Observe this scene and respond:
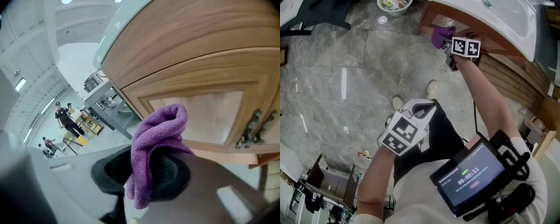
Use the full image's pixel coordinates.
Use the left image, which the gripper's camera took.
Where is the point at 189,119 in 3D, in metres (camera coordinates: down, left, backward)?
(0.019, -0.117, -0.154)

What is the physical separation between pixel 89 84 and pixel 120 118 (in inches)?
74.51

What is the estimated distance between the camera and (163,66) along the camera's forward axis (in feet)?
0.31

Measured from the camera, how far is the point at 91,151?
1490mm

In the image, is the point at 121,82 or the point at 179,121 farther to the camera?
the point at 121,82

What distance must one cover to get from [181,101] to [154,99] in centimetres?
5.9

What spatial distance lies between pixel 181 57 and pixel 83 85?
3.24 m

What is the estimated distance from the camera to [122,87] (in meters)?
0.19

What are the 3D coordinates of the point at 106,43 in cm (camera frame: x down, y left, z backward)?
(-12.5, 6.3, -9.9)

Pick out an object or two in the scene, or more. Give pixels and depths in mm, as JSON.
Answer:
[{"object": "cloth", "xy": [153, 147], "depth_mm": 77}, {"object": "cabinet door panel", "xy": [206, 112], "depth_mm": 114}]

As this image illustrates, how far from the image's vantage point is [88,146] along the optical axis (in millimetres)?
1771

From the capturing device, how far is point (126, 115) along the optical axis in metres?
1.21

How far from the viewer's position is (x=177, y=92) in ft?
0.39

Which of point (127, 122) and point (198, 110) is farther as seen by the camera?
point (127, 122)

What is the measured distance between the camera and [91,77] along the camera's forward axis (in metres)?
1.95

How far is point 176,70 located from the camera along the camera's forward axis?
0.295 ft

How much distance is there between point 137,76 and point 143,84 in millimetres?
19

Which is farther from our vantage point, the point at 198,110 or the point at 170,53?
the point at 198,110
